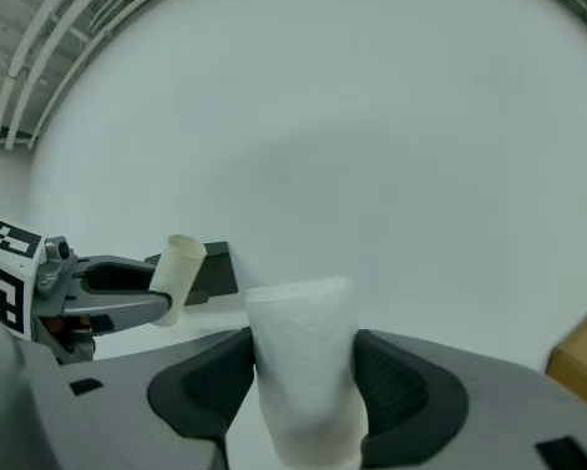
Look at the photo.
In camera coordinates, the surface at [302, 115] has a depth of 30.8 cm.
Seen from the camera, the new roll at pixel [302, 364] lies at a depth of 8.8 cm.
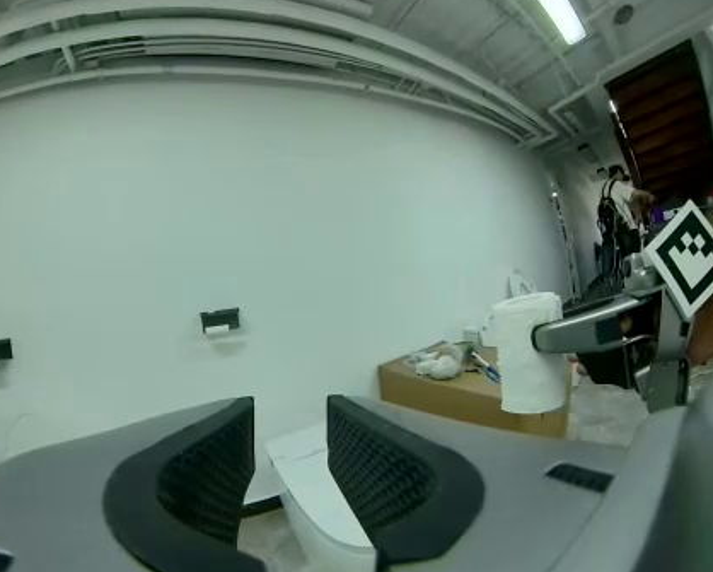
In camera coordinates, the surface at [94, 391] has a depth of 76.8 cm.
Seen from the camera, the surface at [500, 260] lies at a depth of 250.8 cm.
